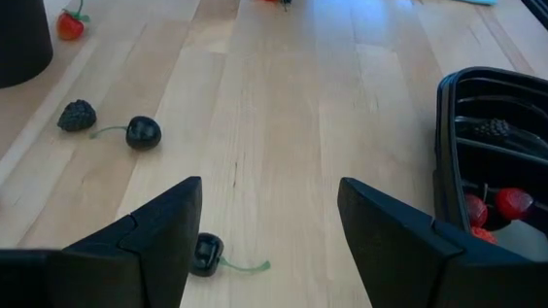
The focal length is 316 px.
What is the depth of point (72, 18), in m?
0.304
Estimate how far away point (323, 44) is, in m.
0.348
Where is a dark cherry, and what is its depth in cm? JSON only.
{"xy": [207, 252], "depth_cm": 18.0}
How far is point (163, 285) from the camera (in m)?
0.072
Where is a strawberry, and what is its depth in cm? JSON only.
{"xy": [71, 24], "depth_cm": 30.2}
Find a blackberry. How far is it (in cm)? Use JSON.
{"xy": [77, 115], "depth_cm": 23.3}
